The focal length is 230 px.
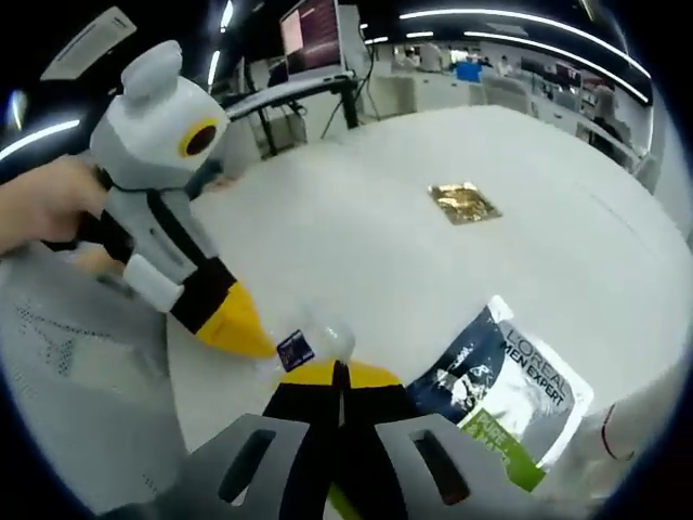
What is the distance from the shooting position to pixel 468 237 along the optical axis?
0.592 ft

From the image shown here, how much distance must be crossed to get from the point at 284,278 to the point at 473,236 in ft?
0.555

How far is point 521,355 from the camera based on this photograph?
4.00 inches

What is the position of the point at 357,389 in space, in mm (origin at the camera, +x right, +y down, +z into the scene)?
(6, 49, 78)

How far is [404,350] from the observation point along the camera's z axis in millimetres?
128

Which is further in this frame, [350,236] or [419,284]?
[350,236]

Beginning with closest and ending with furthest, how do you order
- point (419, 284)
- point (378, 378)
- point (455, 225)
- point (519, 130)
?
1. point (378, 378)
2. point (419, 284)
3. point (455, 225)
4. point (519, 130)

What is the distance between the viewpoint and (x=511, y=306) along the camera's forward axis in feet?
0.423

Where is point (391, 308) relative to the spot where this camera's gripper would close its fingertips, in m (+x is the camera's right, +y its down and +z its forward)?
(0.021, -0.024, 0.023)

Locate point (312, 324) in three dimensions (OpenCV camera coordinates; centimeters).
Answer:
(-2.1, 4.3, 15.2)

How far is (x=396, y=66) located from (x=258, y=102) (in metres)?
3.555

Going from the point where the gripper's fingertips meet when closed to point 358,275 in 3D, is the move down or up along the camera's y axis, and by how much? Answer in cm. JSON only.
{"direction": "up", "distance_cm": 4.4}

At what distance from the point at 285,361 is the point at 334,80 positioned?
47.3 cm

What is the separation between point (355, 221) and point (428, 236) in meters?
0.071

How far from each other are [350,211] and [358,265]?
77mm

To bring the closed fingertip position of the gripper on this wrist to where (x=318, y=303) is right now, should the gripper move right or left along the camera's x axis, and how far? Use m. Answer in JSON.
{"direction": "left", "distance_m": 0.029}

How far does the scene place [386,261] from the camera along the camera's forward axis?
17.9 cm

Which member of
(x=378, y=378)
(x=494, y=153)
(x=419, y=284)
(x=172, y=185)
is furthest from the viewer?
(x=494, y=153)

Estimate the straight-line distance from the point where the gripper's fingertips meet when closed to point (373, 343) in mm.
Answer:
11

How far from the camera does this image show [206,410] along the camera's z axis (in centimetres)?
11.4

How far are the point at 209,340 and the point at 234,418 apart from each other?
0.066 metres

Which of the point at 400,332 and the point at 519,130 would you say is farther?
the point at 519,130

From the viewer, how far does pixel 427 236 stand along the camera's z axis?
0.190m

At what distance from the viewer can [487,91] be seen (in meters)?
1.150

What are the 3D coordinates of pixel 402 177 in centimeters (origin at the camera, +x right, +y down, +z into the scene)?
(7.4, -10.5, 26.9)

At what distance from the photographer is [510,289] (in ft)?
0.452

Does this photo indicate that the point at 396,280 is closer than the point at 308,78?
Yes
